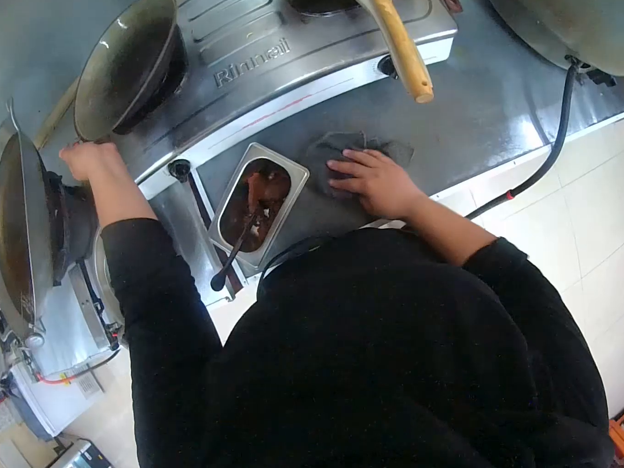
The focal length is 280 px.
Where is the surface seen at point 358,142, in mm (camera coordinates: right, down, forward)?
(82, -164, 484)

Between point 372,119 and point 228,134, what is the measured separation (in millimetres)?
260

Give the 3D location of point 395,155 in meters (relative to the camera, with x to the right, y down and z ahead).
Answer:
(0.145, -0.140, 0.473)

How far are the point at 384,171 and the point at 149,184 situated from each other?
440 mm

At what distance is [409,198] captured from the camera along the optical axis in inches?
15.88

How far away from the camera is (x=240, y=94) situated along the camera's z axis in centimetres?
40.7

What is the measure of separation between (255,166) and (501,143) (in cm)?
47.6

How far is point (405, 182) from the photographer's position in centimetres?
42.1

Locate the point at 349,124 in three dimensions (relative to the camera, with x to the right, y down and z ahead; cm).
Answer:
(6.6, -19.9, 48.6)

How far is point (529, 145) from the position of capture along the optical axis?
16.92 inches

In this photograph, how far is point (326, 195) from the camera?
0.485m

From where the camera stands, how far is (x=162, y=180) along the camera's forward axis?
20.31 inches

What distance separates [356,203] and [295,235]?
0.388 feet

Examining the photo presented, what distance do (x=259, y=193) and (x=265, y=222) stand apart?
7.1 cm

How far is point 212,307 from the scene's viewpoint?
1.850 ft

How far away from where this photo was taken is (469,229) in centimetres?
37.6

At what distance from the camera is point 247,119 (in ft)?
1.438
